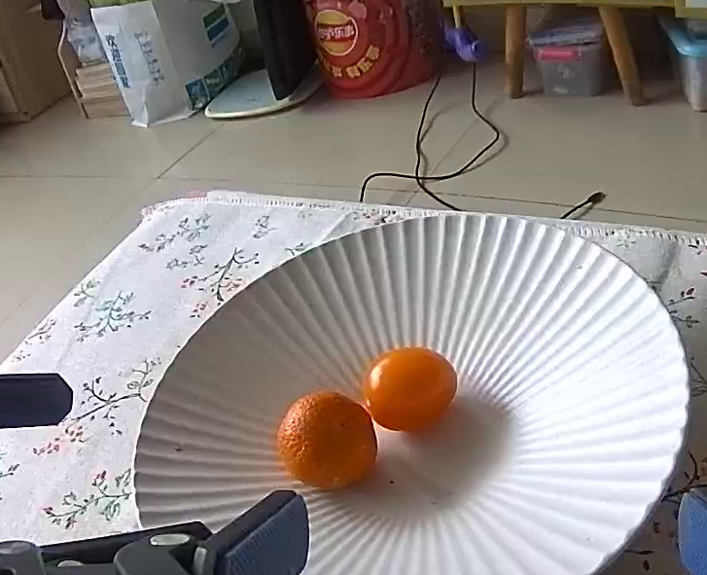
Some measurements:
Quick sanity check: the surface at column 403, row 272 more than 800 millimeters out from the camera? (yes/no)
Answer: no
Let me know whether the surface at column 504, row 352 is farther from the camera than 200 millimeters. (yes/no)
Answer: yes
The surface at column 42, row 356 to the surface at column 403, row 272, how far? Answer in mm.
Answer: 242
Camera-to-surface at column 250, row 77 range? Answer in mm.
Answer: 1642
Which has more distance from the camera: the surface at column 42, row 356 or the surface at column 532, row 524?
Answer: surface at column 42, row 356
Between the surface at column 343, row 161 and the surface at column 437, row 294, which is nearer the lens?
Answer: surface at column 437, row 294
